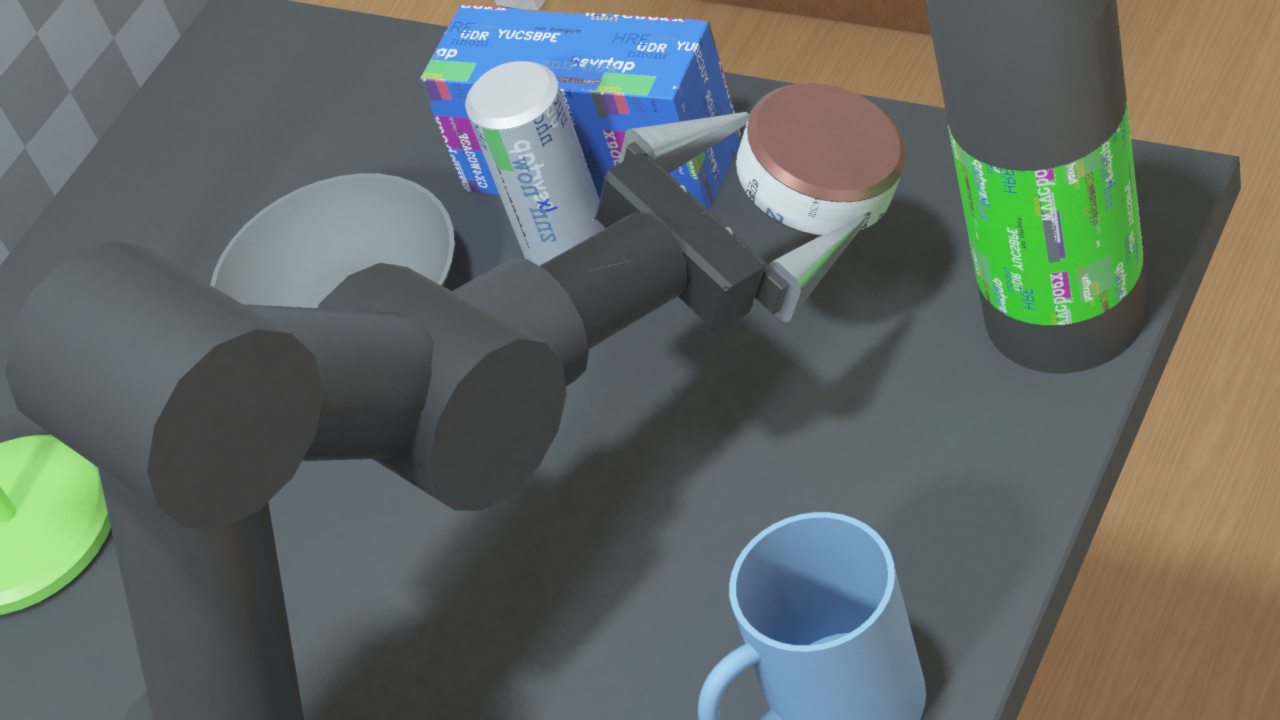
the can at column 534, row 158 depth estimate	1.28 m
the surface at column 668, row 393 camera range	1.29 m
Distance (the surface at column 455, row 77, the can at column 534, row 158)	0.10 m
